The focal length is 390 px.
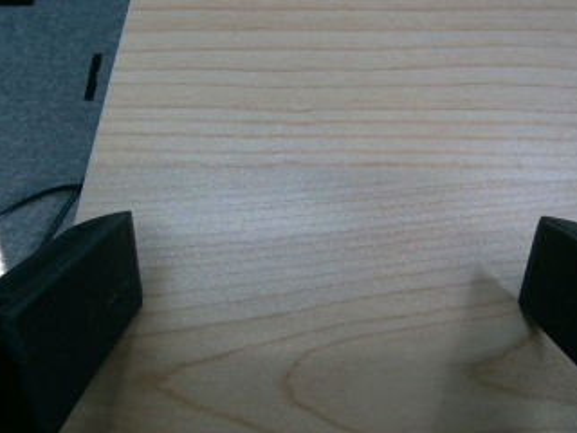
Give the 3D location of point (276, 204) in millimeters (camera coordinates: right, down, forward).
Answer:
(-3, -3, 109)

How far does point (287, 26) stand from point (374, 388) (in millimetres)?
119

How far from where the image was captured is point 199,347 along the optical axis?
0.09m

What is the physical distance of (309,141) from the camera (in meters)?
0.12

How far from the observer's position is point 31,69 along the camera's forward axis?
43.62 inches

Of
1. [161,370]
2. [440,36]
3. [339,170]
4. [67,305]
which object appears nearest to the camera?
[67,305]

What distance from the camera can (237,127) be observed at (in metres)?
0.12

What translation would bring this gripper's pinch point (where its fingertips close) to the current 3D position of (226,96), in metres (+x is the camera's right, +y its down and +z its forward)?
(-0.031, -0.046, 0.011)

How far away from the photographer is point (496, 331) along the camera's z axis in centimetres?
9.3

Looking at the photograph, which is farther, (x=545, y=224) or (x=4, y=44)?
(x=4, y=44)

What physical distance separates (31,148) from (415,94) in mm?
1127

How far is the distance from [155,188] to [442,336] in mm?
85

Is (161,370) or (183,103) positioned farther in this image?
(183,103)

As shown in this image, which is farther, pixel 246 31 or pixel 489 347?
pixel 246 31

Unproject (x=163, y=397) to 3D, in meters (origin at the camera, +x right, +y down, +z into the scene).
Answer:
(-0.028, 0.041, 0.089)

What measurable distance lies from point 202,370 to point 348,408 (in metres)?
0.03

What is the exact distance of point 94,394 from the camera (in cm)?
8.8

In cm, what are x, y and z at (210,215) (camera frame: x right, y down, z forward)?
(-2.1, 0.0, 10.8)

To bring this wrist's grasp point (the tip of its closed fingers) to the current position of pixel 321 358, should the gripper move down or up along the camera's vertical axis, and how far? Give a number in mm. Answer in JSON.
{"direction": "down", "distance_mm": 26}

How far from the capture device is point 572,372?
0.09m

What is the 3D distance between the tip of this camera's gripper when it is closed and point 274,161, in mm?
28

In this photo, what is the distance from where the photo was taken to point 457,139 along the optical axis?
11.7 centimetres

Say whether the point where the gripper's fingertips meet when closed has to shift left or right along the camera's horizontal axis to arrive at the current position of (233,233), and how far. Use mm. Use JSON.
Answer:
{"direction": "left", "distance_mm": 26}

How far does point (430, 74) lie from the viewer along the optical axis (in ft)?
0.42

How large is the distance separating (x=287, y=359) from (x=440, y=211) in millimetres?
57

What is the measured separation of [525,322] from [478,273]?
15 millimetres

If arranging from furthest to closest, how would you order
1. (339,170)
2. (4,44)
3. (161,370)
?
(4,44) > (339,170) > (161,370)
